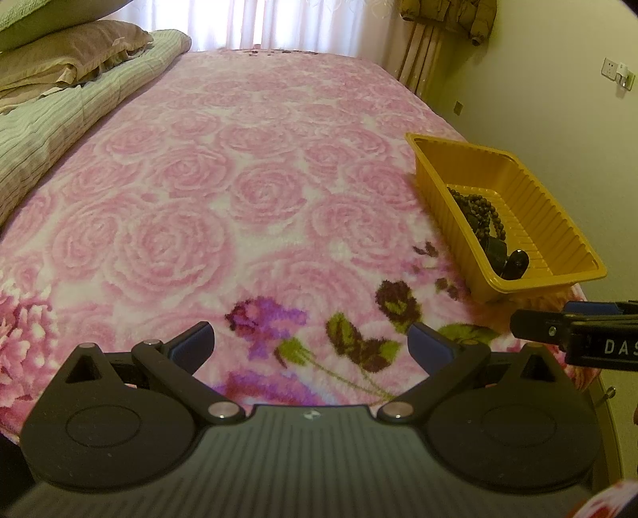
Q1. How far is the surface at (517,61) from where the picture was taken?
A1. Approx. 106.3cm.

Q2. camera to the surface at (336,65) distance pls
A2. Approx. 95.9cm.

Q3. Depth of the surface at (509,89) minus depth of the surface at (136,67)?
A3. Approx. 63.9cm.

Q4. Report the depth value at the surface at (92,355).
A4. Approx. 7.1cm.

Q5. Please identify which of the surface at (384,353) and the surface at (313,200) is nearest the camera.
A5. The surface at (384,353).

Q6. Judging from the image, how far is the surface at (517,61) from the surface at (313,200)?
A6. Approx. 164.5cm.

